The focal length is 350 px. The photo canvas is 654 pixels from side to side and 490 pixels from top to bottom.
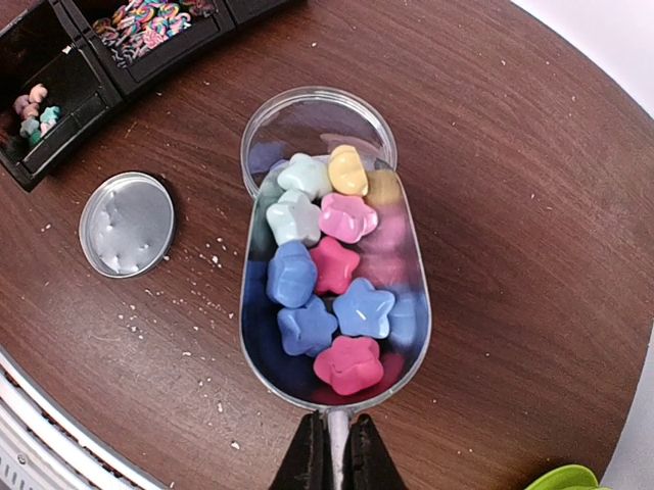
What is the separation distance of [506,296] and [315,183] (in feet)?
0.734

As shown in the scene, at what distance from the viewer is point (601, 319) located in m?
0.286

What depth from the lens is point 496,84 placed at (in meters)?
0.331

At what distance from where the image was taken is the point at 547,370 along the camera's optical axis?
26.7 cm

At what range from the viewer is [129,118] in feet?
0.888

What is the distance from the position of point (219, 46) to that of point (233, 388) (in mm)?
315

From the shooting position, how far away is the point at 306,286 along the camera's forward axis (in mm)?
113

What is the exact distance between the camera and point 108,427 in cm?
21.2

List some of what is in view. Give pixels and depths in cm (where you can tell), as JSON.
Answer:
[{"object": "clear jar", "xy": [307, 117]}, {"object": "metal scoop", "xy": [409, 306], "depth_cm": 10.7}]

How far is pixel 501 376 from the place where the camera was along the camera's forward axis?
0.261 metres

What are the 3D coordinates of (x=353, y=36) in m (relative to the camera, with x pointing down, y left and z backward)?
(-0.217, -0.022, -0.320)

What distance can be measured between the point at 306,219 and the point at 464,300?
0.638 feet

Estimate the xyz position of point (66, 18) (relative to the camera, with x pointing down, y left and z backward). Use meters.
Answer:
(-0.202, 0.239, -0.201)

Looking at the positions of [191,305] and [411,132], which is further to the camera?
[411,132]

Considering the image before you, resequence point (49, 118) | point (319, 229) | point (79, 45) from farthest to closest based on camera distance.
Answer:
point (49, 118) → point (79, 45) → point (319, 229)

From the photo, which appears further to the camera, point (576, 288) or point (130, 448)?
point (576, 288)

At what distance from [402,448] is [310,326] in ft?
0.647

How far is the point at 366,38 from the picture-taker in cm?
32.1
